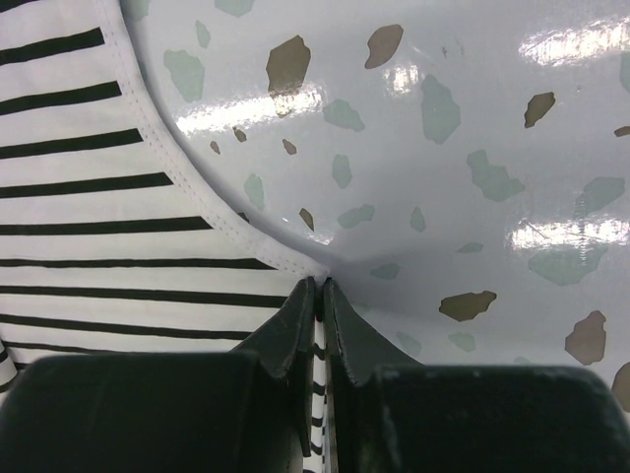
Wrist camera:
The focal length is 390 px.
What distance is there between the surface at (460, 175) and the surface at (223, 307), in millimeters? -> 110
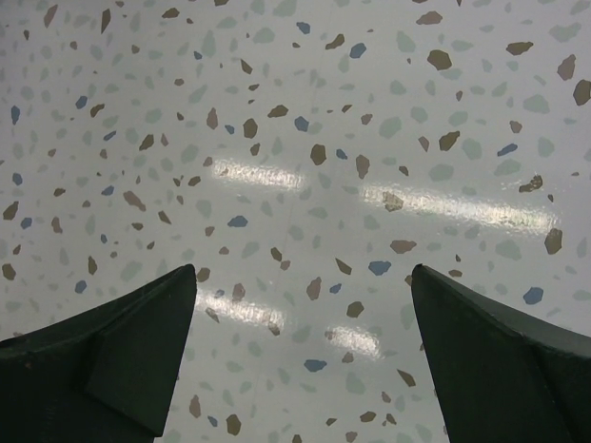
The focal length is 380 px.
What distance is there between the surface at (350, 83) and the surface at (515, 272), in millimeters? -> 211
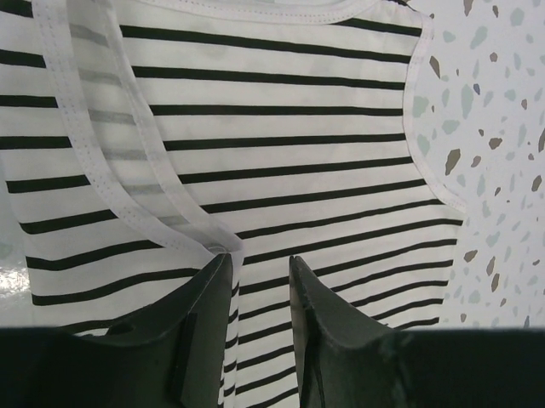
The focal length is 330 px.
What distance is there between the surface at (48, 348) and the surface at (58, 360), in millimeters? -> 2
